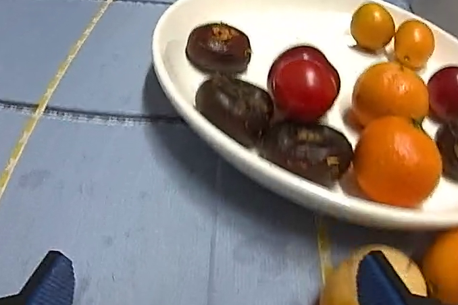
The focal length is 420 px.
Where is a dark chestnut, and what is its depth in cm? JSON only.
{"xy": [240, 108], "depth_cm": 19.8}
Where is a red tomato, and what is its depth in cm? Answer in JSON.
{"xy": [304, 90], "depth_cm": 19.1}
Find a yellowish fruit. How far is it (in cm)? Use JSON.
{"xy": [338, 302], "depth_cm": 14.1}
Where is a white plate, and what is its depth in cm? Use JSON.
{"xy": [274, 13], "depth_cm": 32.6}
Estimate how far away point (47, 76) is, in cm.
26.0
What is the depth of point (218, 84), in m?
0.205
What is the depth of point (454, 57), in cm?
29.9
